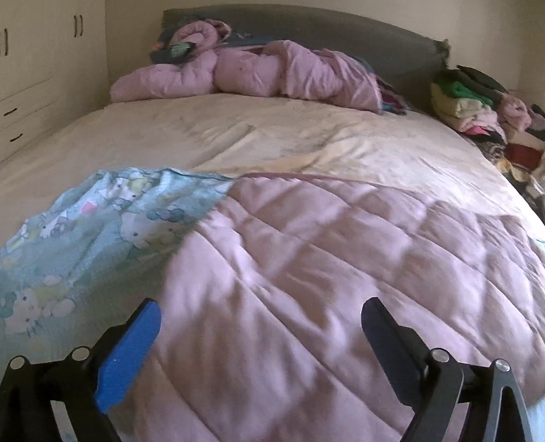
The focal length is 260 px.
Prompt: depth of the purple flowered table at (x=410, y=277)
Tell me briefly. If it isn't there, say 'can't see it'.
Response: can't see it

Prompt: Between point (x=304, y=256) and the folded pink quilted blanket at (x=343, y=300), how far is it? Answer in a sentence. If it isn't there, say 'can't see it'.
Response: The actual distance between the folded pink quilted blanket at (x=343, y=300) and point (x=304, y=256) is close to 47mm.

